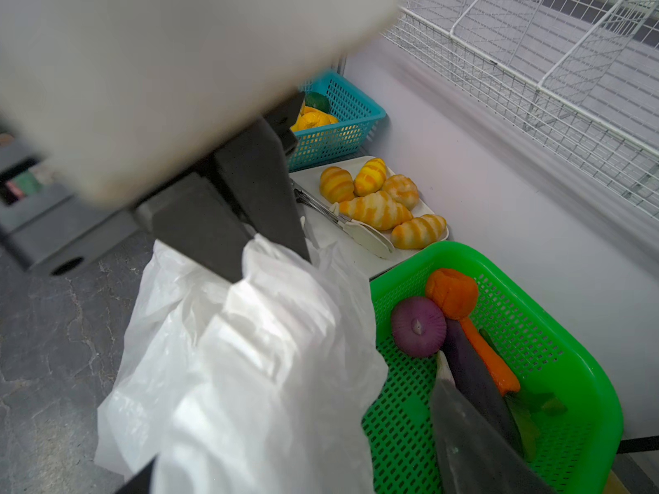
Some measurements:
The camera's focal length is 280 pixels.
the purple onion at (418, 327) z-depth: 35 cm
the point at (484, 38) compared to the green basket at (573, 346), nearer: the green basket at (573, 346)
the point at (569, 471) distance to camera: 27 cm
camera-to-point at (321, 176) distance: 56 cm
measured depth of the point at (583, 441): 29 cm
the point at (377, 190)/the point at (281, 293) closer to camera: the point at (281, 293)
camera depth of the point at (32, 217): 7 cm
